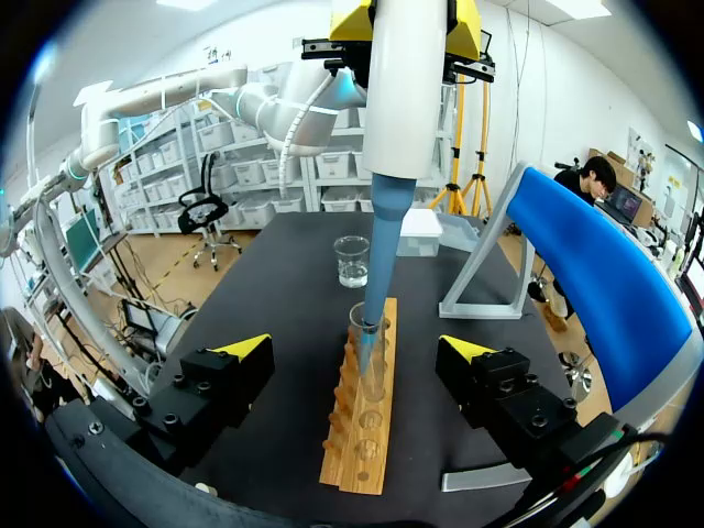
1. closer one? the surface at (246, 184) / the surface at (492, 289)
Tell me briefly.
The surface at (492, 289), by the look of it.
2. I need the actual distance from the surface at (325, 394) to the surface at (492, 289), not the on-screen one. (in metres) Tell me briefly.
About 0.37 meters.
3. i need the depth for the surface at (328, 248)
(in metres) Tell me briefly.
Depth: 0.58 meters.
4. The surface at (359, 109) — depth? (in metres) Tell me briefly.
I'd estimate 1.49 meters.
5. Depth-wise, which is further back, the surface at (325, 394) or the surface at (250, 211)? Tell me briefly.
It's the surface at (250, 211).
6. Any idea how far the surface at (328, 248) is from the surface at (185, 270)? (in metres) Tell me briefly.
I'd say 2.00 meters.
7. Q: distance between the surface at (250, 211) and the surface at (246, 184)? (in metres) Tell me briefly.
I get 0.27 meters.
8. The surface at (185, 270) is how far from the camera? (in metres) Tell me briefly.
The camera is 1.79 meters from the surface at (185, 270).
